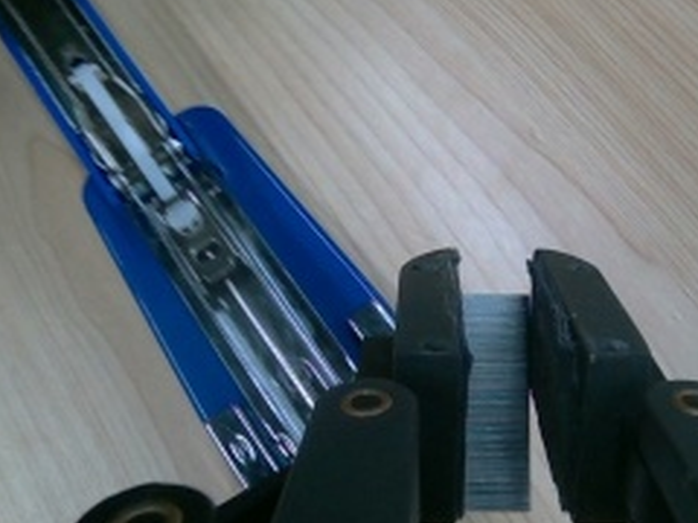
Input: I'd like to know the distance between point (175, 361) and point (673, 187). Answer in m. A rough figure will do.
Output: Estimated: 0.15 m.
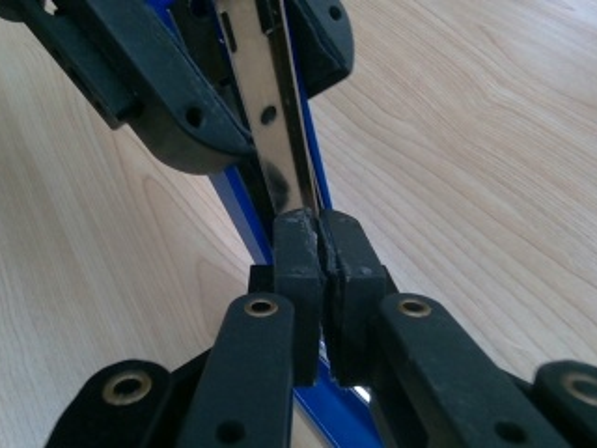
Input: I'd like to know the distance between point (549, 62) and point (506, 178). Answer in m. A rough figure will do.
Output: Estimated: 0.10 m.
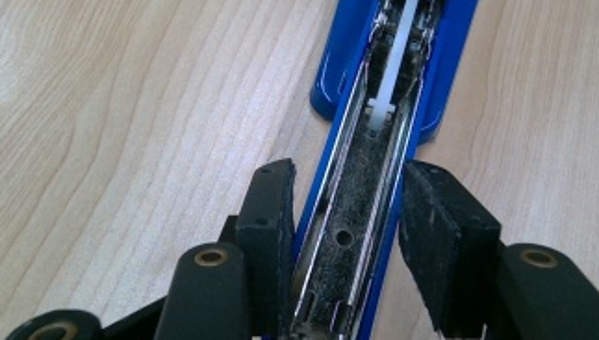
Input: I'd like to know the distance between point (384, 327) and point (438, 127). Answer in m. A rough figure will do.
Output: Estimated: 0.08 m.
